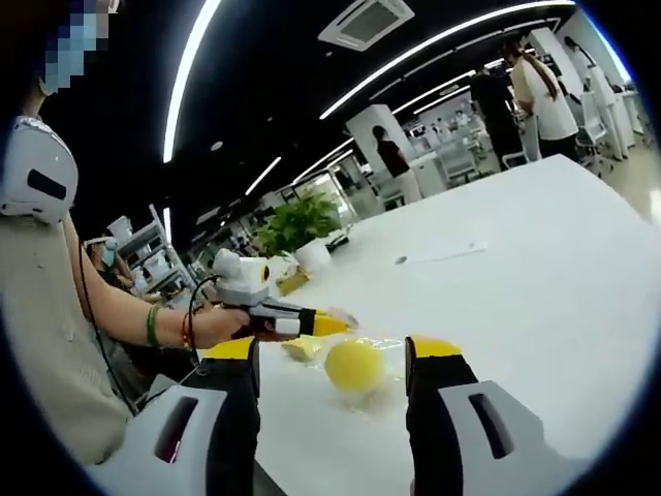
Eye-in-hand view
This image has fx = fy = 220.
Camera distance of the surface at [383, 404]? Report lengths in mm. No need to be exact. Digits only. 238
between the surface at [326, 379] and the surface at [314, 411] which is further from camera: surface at [326, 379]
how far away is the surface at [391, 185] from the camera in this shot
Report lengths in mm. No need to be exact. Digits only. 3438
